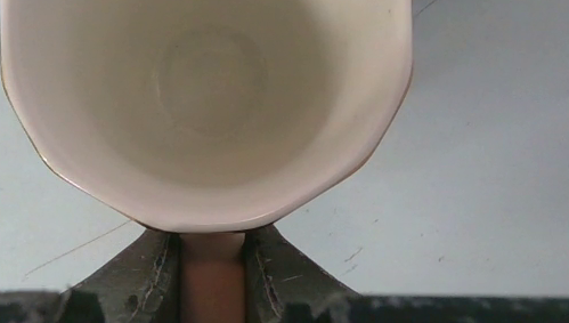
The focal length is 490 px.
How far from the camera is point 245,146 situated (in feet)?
0.472

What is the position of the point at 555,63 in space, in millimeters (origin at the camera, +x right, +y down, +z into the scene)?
(115, -42, 226)

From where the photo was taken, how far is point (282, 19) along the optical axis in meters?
0.137

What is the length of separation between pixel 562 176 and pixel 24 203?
0.792 feet

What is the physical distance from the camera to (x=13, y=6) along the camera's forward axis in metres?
0.089

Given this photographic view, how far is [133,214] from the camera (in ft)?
0.299

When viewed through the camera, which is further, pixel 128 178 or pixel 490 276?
pixel 490 276

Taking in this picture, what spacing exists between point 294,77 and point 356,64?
3.4 centimetres

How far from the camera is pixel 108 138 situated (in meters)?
0.106

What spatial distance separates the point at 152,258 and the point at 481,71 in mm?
181

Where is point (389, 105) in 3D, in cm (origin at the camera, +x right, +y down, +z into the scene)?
(2.0, -1.1, 10.0)

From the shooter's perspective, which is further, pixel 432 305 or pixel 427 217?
pixel 427 217

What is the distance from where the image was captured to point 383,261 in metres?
0.228

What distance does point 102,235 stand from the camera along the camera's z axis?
0.718 ft

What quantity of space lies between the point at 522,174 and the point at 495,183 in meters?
0.012

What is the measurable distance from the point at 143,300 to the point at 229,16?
0.320 ft

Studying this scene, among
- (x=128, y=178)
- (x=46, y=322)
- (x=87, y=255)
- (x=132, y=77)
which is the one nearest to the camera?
(x=46, y=322)

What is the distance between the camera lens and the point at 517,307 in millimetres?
37

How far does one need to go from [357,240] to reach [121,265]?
0.151 metres

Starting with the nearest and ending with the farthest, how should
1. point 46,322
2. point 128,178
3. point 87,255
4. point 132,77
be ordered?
1. point 46,322
2. point 128,178
3. point 132,77
4. point 87,255

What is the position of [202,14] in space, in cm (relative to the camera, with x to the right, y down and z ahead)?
(-2.5, -4.4, 14.3)

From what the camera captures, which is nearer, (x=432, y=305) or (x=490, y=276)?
(x=432, y=305)

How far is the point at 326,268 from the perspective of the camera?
0.226 m
